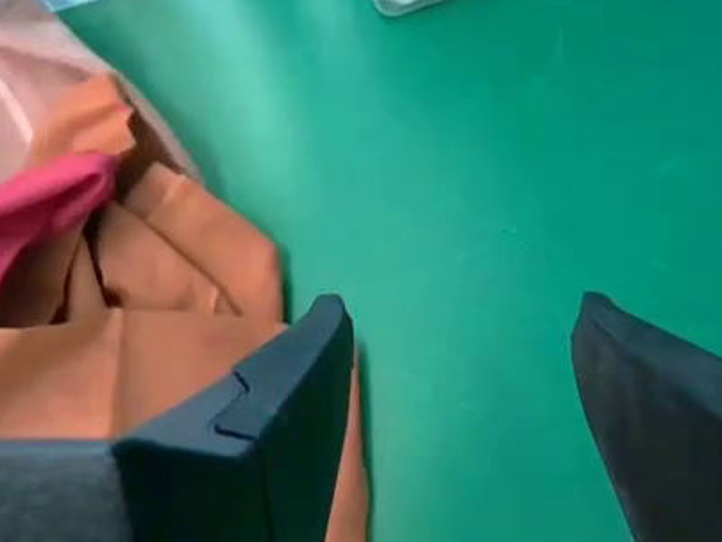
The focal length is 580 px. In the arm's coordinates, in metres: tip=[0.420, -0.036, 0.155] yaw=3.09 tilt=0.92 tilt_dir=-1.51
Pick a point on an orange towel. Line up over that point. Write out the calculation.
Orange towel: at (170, 285)
Going straight down, the gripper lands at: (485, 462)
Error right in the picture ≈ -0.117 m
Error up in the picture ≈ 0.059 m
Picture right, in the arm's axes = (cos(yaw), sin(yaw)) = (cos(3.09), sin(3.09)) = (-0.999, 0.052)
Picture up, in the arm's axes = (-sin(yaw), cos(yaw)) = (-0.052, -0.999)
Move = error right * picture right + error up * picture up = -0.117 * (-0.999, 0.052) + 0.059 * (-0.052, -0.999) = (0.114, -0.065) m
Goal = tip + move = (0.420, -0.036) + (0.114, -0.065) = (0.534, -0.101) m
Length of the move = sqrt(0.114^2 + (-0.065)^2) = 0.131 m
Already lined up (within 0.02 m)? 0.131 >= 0.02, so no
